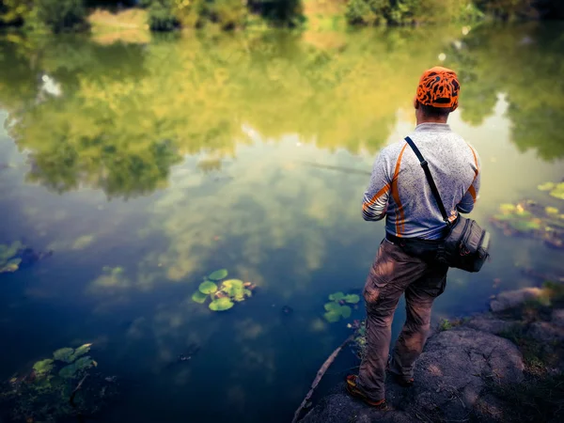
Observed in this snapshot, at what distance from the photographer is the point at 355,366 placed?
283cm

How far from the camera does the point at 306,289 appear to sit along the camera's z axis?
3.59 m

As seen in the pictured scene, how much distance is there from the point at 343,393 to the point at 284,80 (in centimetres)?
1003

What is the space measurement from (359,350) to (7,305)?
9.83 feet

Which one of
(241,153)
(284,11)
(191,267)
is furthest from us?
(284,11)

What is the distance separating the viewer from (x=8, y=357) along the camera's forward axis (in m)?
2.93

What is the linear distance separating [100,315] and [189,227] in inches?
59.0

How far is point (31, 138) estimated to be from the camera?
719 centimetres

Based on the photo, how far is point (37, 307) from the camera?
338 cm

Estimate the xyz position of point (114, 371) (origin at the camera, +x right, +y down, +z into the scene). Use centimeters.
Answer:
(-120, 114, 281)

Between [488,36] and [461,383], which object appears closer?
[461,383]

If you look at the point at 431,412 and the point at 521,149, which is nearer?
the point at 431,412

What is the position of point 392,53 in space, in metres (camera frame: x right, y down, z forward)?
(4.44, -6.37, 15.84)

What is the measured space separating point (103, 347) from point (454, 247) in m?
2.60

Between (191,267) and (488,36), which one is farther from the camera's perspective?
(488,36)

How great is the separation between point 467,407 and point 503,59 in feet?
47.6

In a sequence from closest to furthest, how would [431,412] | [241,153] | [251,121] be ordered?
[431,412]
[241,153]
[251,121]

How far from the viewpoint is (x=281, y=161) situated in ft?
20.5

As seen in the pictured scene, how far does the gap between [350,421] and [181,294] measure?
189cm

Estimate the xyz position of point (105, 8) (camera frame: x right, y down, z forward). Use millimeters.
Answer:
(-13073, -15025, 29219)

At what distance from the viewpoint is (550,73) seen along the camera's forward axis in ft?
37.7

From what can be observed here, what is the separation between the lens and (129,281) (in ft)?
12.0

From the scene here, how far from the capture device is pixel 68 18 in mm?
24703
